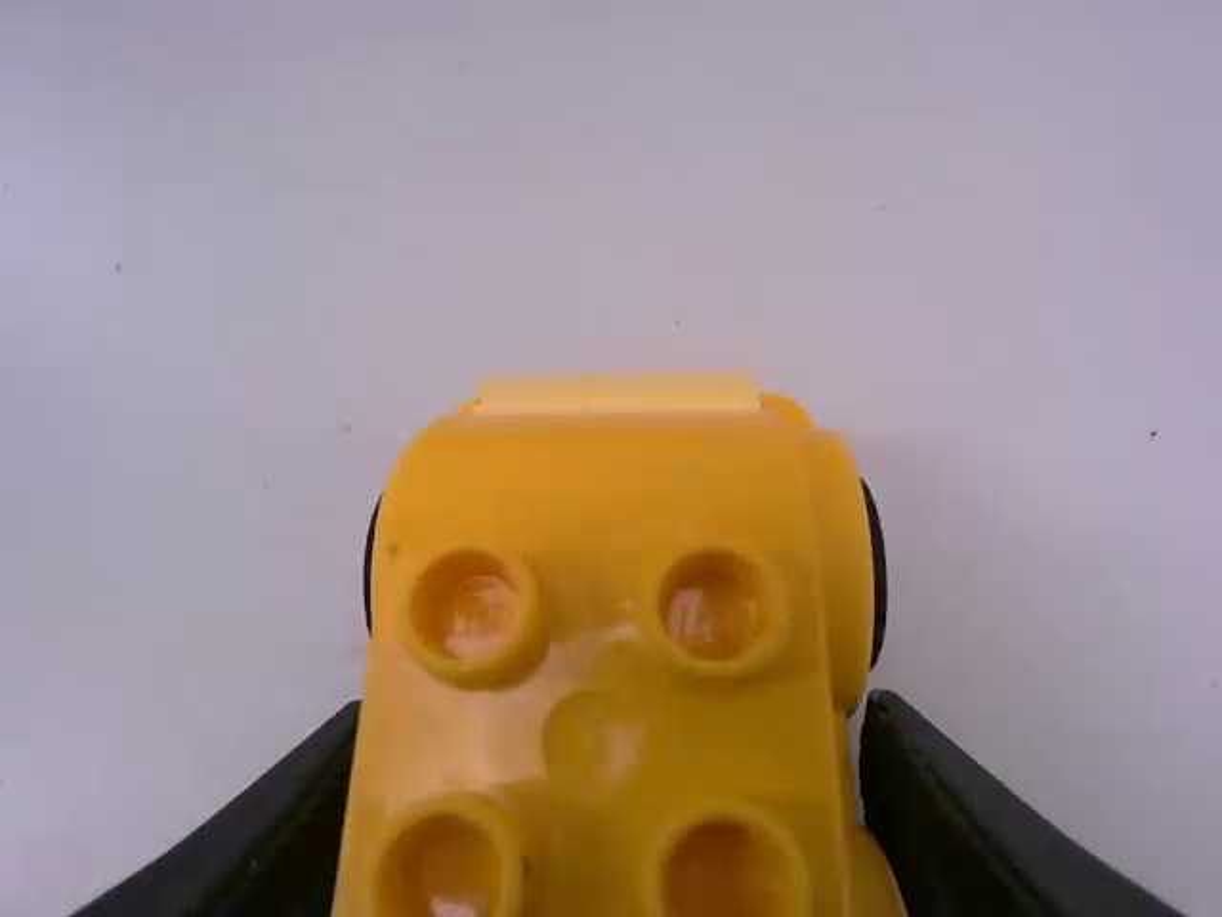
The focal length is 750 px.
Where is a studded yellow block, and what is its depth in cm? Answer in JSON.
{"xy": [625, 577], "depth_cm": 6.5}
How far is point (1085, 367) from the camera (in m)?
0.126
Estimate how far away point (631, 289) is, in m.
0.138
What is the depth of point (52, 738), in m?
0.111
